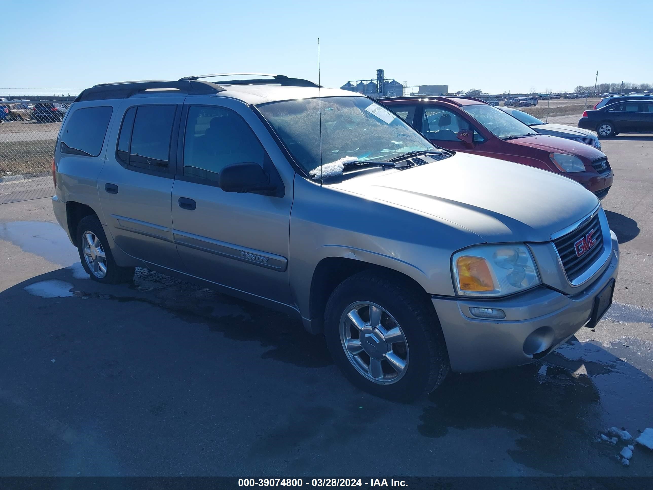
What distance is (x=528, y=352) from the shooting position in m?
2.81

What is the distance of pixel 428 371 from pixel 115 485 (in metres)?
1.74

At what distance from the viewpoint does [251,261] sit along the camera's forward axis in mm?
3701

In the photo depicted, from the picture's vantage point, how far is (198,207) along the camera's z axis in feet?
12.9

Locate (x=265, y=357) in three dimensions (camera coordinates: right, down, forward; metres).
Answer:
(-0.46, 0.83, 3.89)

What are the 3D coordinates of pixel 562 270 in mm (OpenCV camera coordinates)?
(1294, 138, 2877)

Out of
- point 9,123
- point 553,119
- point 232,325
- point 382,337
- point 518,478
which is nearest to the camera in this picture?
point 518,478

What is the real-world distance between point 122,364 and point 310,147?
6.85 ft

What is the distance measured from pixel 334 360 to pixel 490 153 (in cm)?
517

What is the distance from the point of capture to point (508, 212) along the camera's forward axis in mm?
2961

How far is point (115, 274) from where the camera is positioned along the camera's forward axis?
210 inches

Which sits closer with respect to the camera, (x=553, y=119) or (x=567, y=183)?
(x=567, y=183)

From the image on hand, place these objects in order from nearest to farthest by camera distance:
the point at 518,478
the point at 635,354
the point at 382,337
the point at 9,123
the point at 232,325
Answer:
the point at 518,478 → the point at 382,337 → the point at 635,354 → the point at 232,325 → the point at 9,123

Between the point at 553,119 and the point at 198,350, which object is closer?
the point at 198,350

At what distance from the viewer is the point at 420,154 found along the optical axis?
4156 mm

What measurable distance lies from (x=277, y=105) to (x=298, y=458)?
95.8 inches

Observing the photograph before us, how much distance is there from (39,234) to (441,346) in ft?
22.3

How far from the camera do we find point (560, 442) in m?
2.81

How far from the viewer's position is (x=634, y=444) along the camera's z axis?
109 inches

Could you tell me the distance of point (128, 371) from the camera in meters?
3.74

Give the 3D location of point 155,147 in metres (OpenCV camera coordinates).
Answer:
(-1.41, -0.81, 4.33)

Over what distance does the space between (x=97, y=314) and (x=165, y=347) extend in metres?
1.07

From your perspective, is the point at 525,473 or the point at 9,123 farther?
the point at 9,123
